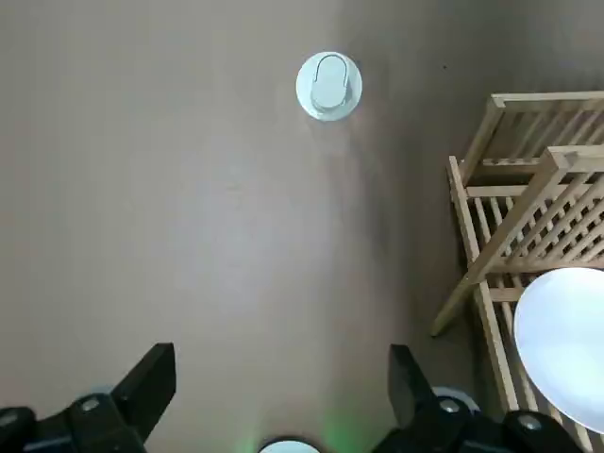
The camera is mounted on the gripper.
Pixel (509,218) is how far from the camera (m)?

0.359 m.

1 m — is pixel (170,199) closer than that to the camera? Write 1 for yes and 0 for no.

1

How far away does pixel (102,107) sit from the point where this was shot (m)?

0.550 m.

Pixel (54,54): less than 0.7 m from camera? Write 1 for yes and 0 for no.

1

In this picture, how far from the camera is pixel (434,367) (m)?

0.645 m.

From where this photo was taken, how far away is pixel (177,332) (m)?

0.645 m.

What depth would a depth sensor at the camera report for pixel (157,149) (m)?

0.565 m.

